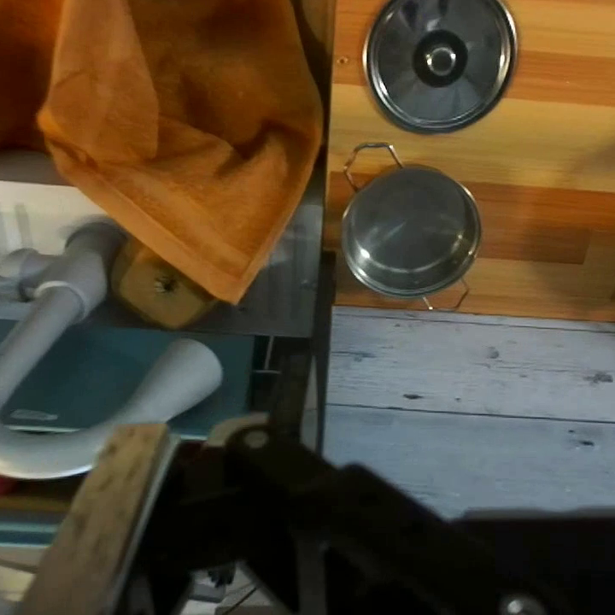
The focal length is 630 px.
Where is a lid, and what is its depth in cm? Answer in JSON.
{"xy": [441, 41], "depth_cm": 39.7}
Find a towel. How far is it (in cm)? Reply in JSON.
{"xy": [198, 135], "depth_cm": 46.2}
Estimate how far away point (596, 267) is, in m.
0.48
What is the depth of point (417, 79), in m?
0.41
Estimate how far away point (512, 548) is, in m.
0.09
